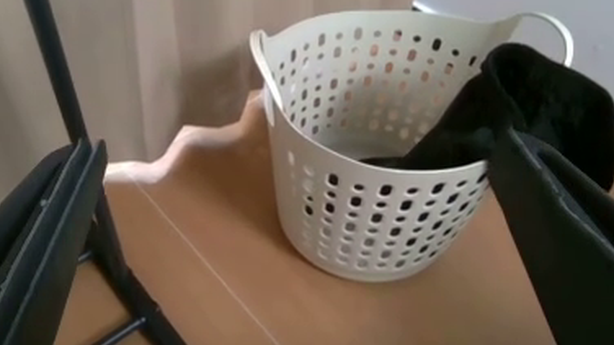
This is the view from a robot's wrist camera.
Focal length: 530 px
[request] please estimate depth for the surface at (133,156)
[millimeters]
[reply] Roughly 1041 millimeters
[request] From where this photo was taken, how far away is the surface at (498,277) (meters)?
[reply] Roughly 0.988 meters
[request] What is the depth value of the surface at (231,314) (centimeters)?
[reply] Roughly 88.6 centimeters
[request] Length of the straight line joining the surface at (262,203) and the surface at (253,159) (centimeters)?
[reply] Roughly 12.4 centimeters
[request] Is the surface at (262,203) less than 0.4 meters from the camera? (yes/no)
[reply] No
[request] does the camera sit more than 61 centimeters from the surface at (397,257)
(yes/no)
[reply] Yes
